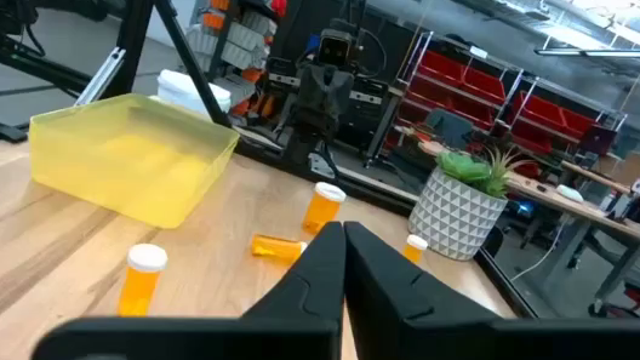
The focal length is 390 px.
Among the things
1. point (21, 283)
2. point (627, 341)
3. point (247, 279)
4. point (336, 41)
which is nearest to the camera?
point (627, 341)

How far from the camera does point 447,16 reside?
4.842 metres

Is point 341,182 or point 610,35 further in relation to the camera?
point 610,35

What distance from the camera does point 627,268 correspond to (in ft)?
9.798

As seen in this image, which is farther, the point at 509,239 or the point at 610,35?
the point at 610,35

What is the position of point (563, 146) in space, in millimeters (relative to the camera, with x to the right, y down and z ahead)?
(2469, -347, 4082)

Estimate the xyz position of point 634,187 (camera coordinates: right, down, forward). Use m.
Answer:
(2.138, 0.048, 2.754)

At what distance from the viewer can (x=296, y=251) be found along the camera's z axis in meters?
0.457

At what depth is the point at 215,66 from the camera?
2541mm

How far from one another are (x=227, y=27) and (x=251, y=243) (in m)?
2.362

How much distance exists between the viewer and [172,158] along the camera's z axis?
23.49 inches

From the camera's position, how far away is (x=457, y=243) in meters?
0.662

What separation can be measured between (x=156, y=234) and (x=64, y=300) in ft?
0.420

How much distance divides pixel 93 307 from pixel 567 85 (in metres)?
5.644

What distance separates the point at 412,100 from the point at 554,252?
2.003 metres

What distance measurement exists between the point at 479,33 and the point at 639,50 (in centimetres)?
166.9

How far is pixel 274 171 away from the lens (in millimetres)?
742

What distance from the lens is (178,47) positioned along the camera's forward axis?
2.248 ft

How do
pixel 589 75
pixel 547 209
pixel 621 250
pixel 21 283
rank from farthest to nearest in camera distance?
pixel 589 75 → pixel 547 209 → pixel 621 250 → pixel 21 283

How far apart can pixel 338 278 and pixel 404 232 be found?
2.162 ft

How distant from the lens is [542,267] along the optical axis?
3.259 metres

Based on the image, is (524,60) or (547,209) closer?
(547,209)

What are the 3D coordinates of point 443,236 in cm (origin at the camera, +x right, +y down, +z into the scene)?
(20.3, 9.4, 66.5)
